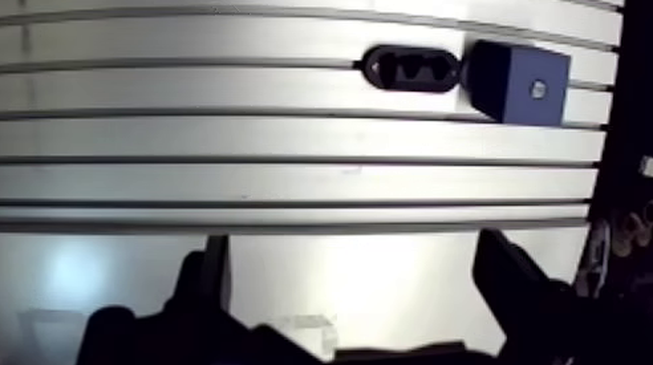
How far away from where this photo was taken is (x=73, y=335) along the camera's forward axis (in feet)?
1.772

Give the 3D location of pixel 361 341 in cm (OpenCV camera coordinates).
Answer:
(4.7, 19.9, 61.7)

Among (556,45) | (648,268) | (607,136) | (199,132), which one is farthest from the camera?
(648,268)

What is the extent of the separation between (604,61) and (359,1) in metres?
0.321

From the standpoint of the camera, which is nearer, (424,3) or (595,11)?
(424,3)

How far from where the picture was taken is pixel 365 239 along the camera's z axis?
56.0cm

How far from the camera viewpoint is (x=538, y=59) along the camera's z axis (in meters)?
0.455

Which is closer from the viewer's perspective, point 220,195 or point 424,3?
point 424,3

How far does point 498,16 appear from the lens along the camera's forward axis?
505 mm

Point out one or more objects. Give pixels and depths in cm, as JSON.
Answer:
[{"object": "blue block", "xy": [519, 81], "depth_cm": 46.0}, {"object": "slotted aluminium table", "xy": [235, 137], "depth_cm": 50.3}]

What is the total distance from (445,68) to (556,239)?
28.5cm

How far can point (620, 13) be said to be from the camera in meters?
0.529

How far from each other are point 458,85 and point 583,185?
0.768 feet

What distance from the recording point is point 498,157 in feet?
1.854

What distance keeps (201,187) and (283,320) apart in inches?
7.51

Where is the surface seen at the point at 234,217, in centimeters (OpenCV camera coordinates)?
(-9.8, 3.7, 53.5)

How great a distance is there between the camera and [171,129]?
0.488 m

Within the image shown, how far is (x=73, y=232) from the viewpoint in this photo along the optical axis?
49.5 centimetres
